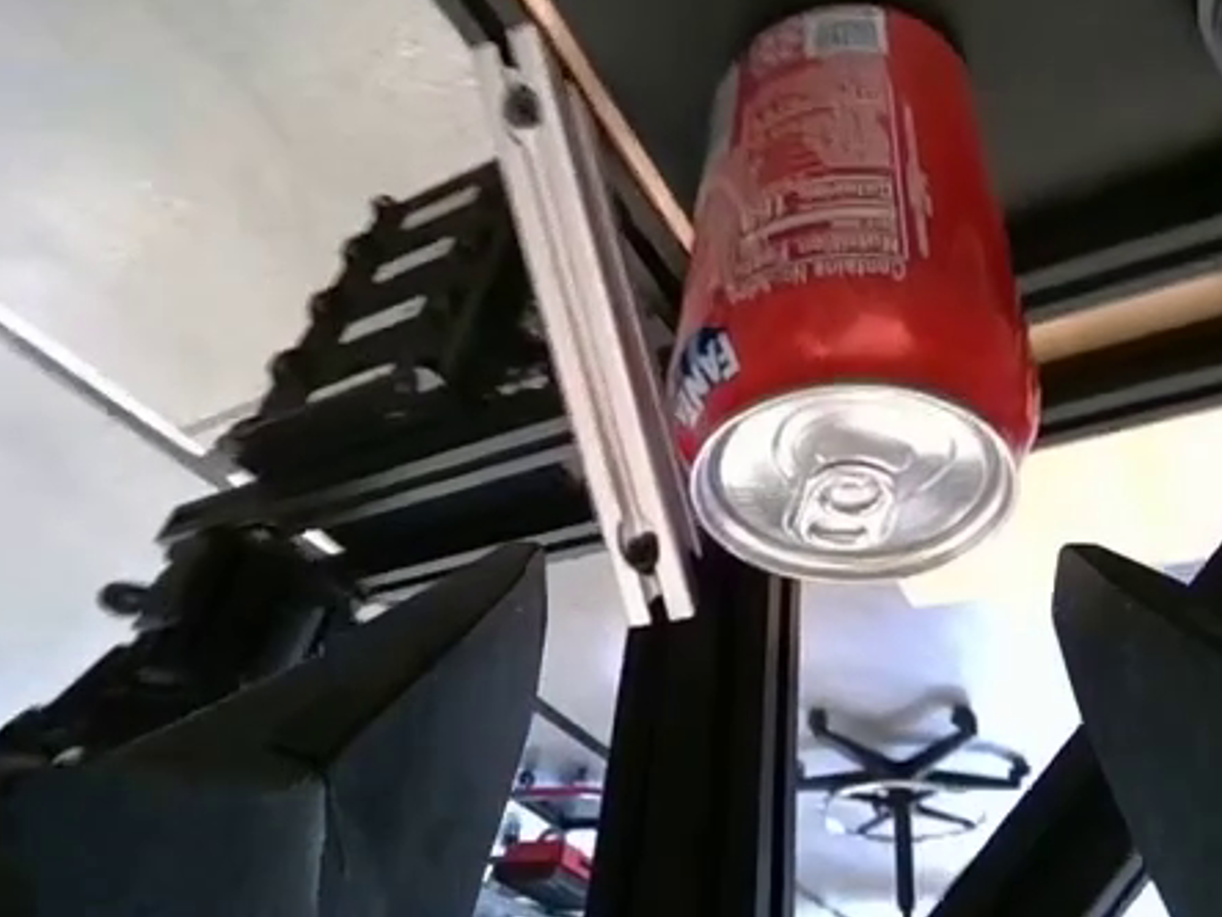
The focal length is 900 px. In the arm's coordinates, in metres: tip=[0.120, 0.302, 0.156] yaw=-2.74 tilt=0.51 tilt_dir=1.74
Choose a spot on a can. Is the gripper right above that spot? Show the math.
Can: pixel (851, 359)
Where the gripper would land: (823, 317)
Error right in the picture: about 0.005 m
Error up in the picture: about -0.002 m
Picture right, in the arm's axes = (cos(yaw), sin(yaw)) = (cos(-2.74), sin(-2.74)) = (-0.920, -0.391)
Picture up, in the arm's axes = (-sin(yaw), cos(yaw)) = (0.391, -0.920)
Move = error right * picture right + error up * picture up = 0.005 * (-0.920, -0.391) + (-0.002) * (0.391, -0.920) = (-0.005, 0.000) m
New position = tip + move = (0.120, 0.302) + (-0.005, 0.000) = (0.115, 0.302) m
Length of the move = sqrt((-0.005)^2 + 0.000^2) = 0.005 m
Lined up (within 0.02 m)? 0.005 < 0.02, so yes
